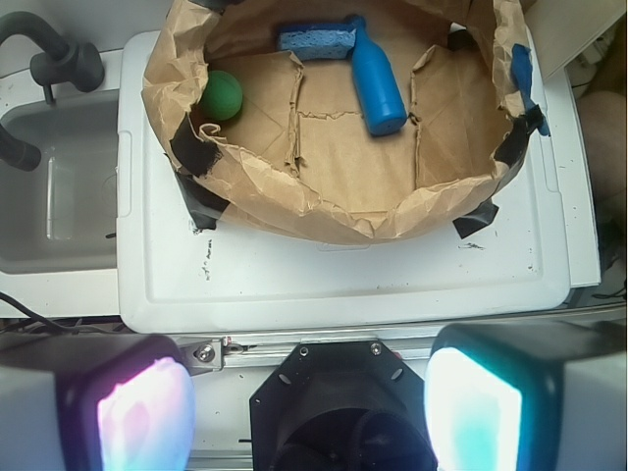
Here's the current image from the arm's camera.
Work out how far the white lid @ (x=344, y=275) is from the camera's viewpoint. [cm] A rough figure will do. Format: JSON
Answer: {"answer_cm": 28}
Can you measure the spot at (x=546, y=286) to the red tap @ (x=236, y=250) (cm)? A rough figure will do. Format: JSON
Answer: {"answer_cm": null}
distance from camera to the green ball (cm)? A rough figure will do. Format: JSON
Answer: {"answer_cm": 26}
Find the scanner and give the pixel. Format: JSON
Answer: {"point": null}
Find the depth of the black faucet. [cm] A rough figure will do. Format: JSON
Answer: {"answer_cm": 28}
